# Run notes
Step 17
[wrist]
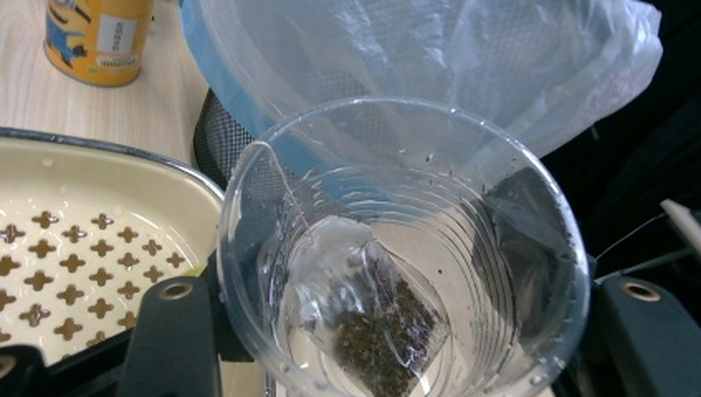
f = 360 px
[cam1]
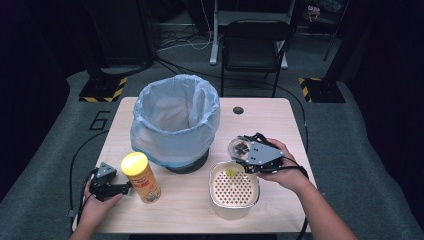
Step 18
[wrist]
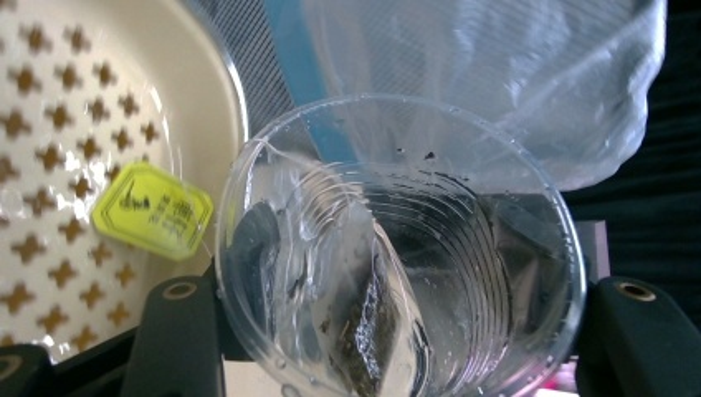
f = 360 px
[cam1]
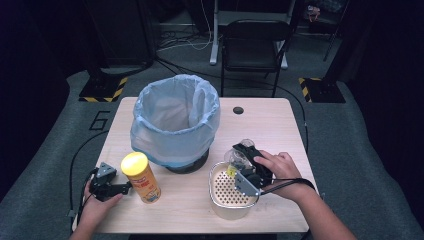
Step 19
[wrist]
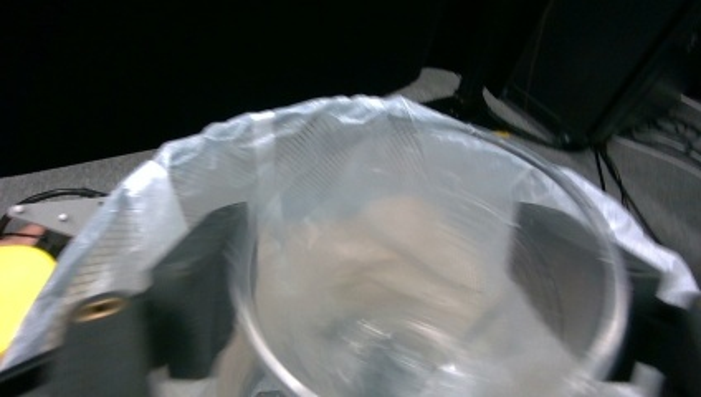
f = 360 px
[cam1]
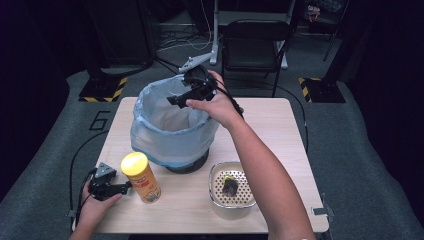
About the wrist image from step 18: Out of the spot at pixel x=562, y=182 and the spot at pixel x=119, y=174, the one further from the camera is the spot at pixel x=562, y=182.
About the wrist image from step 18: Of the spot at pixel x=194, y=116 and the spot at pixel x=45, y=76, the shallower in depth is the spot at pixel x=45, y=76.
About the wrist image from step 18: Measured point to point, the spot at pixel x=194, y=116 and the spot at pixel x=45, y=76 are 4.4 cm apart.
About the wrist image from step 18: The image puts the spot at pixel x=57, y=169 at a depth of 10.1 cm.
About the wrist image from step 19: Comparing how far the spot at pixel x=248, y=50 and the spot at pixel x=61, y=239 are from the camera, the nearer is the spot at pixel x=61, y=239.
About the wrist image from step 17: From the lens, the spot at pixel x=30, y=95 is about 26.5 cm away.
